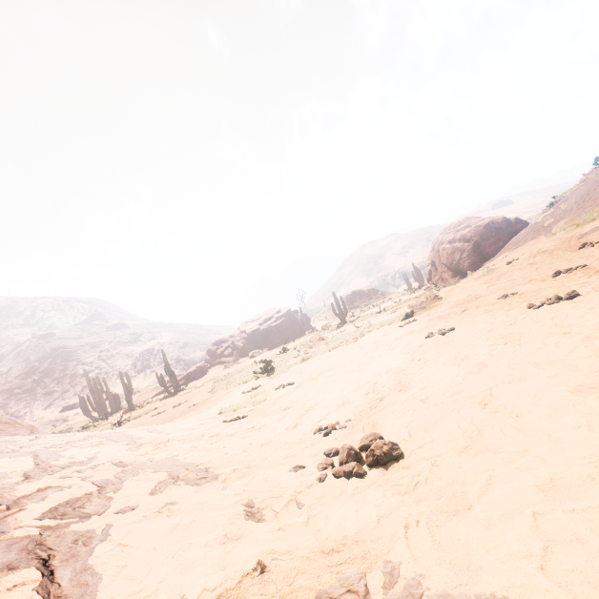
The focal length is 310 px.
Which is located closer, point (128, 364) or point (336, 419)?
point (336, 419)

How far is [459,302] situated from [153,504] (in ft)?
33.8

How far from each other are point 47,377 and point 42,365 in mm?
4665

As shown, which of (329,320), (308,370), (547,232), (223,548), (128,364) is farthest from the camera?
(128,364)

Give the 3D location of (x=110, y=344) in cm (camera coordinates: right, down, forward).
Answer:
(-4260, 1036, 6877)

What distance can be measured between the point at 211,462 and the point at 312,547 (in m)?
2.06

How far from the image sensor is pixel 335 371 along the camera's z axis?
7.54 m

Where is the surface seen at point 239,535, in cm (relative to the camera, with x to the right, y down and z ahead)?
(-31, 124, 159)

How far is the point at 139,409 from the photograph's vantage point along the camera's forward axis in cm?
2343

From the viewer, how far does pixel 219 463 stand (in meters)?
3.12

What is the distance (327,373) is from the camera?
7831 mm

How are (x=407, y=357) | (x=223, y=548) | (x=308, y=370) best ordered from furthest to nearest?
(x=308, y=370) → (x=407, y=357) → (x=223, y=548)

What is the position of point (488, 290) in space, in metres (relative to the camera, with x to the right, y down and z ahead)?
(6.00, -0.26, 9.65)

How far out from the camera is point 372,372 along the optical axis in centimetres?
594

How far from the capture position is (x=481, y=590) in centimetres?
102

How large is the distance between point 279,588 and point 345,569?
266 millimetres

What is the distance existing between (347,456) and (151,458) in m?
2.36

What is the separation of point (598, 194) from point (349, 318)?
23.3 m

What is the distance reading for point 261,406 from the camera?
22.2 ft

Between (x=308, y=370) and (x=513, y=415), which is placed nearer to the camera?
(x=513, y=415)

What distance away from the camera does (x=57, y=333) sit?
7571 cm

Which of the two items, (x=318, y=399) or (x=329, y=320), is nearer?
(x=318, y=399)

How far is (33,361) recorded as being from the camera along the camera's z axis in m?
63.7
